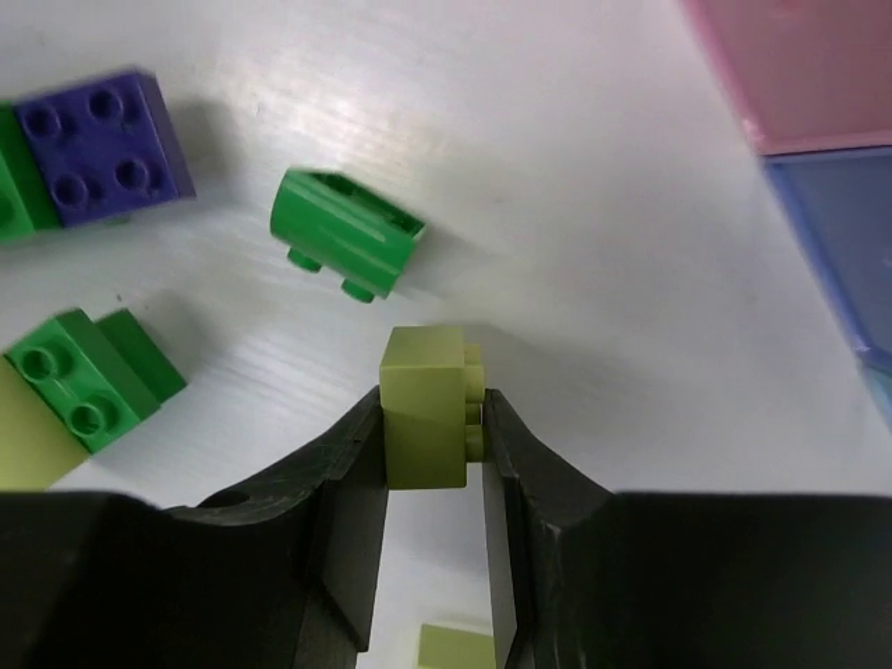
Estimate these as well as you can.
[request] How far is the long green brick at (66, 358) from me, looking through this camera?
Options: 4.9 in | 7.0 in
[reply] 4.9 in
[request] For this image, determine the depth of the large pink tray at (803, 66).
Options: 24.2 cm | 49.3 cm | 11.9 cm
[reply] 11.9 cm
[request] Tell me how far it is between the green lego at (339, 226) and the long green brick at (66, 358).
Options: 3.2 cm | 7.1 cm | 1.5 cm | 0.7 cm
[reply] 7.1 cm
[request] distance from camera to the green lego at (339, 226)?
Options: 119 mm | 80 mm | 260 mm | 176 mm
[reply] 119 mm
